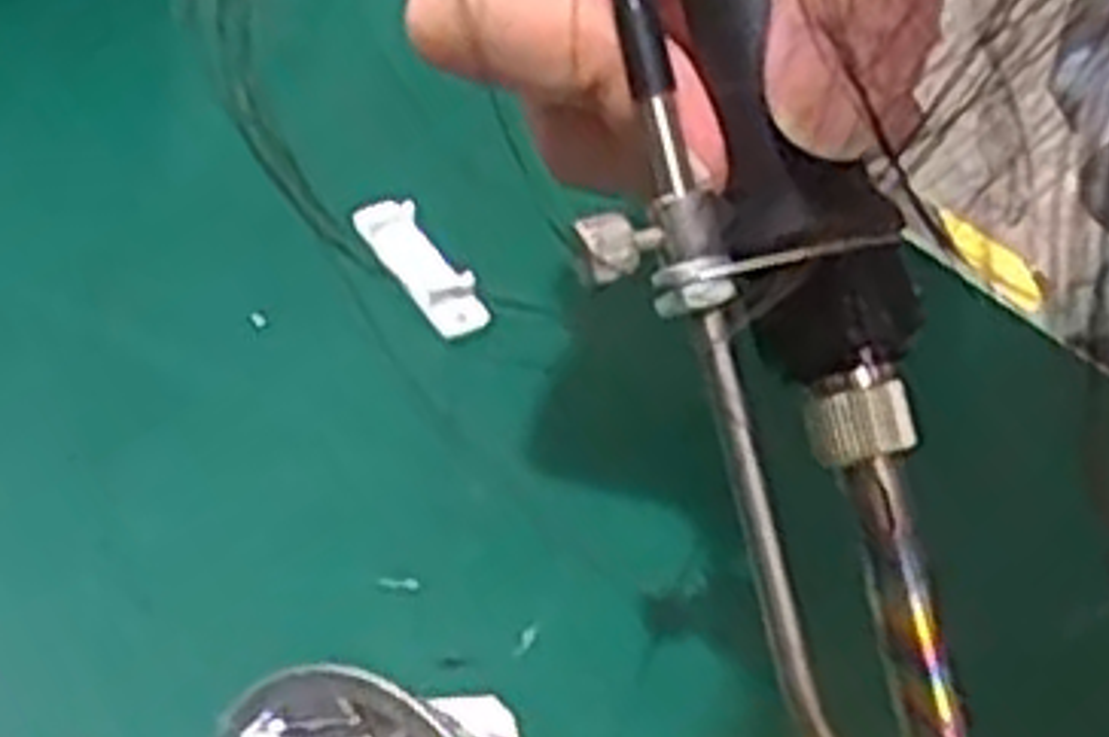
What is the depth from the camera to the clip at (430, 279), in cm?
32.1
